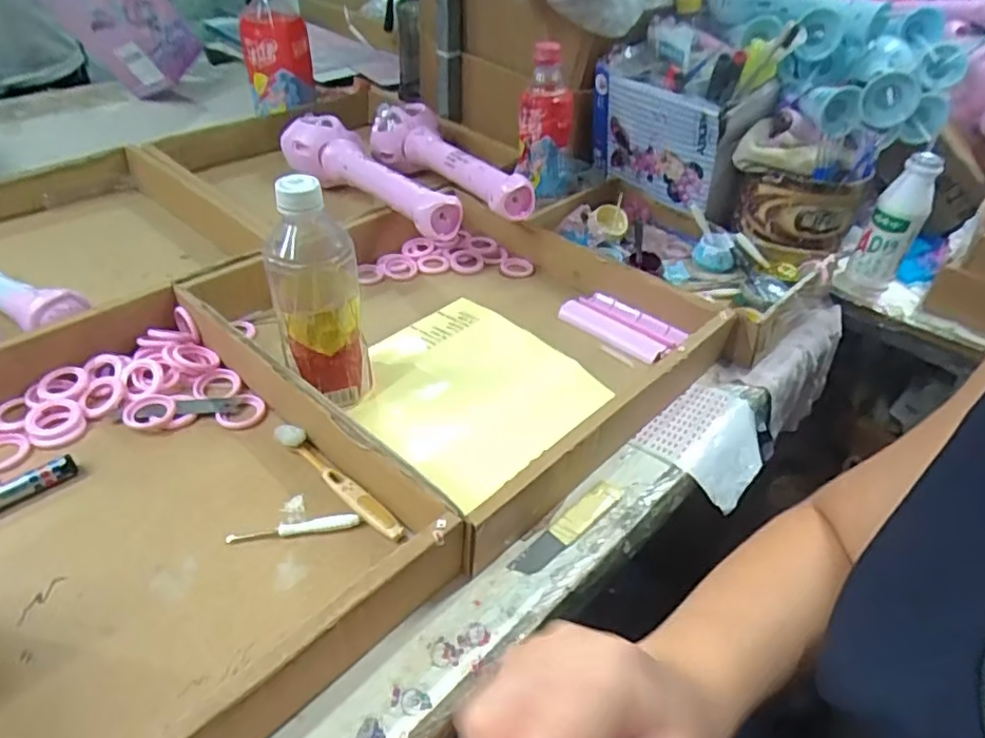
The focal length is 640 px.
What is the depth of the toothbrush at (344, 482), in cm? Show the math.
Edge pixels: (279, 425), (401, 539)
Physical size parallel to the image plane ≈ 12.0 cm
Size in the image = √((401 - 279)² + (539 - 425)²) = 167 px
Distance = focal length × physical size / size in the image = 640 × 12.0 / 167 = 46.0 cm
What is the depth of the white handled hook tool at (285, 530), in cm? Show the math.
Edge pixels: (224, 540), (362, 519)
Physical size parallel to the image plane ≈ 9.3 cm
Size in the image = √((362 - 224)² + (540 - 519)²) = 140 px
Distance = focal length × physical size / size in the image = 640 × 9.3 / 140 = 42.5 cm
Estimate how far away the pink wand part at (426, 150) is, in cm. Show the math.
Edge pixels: (373, 120), (535, 193)
Physical size parallel to the image plane ≈ 22.2 cm
Size in the image = √((535 - 373)² + (193 - 120)²) = 178 px
Distance = focal length × physical size / size in the image = 640 × 22.2 / 178 = 79.8 cm
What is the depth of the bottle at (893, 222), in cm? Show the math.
Edge pixels: (933, 153), (856, 289)
Physical size parallel to the image plane ≈ 17.0 cm
Size in the image = √((933 - 856)² + (289 - 153)²) = 156 px
Distance = focal length × physical size / size in the image = 640 × 17.0 / 156 = 69.7 cm
